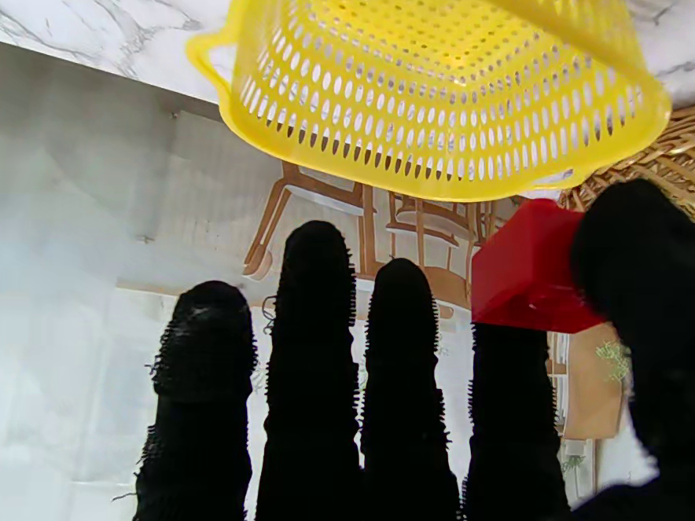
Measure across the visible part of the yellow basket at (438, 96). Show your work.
Real size ≈ 17.1 cm
Edge pixels: (219, 97), (667, 97)
Size in pixels = 667 - 219 = 448 px
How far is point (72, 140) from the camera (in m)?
0.498
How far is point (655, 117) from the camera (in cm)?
15.4
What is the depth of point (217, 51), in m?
0.148
